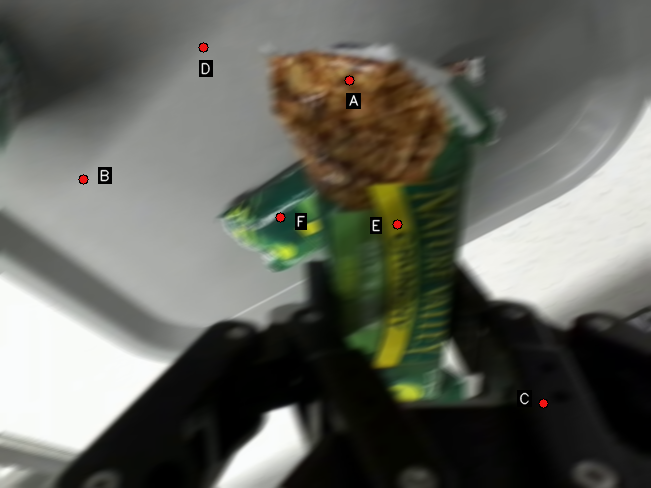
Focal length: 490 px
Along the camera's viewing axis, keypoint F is 0.230 m out.
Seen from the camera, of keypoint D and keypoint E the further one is keypoint D.
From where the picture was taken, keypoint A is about 0.117 m away.
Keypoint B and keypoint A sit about 0.158 m from each other.
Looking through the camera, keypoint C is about 0.088 m away.
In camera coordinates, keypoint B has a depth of 0.222 m.
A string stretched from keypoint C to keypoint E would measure 0.058 m.
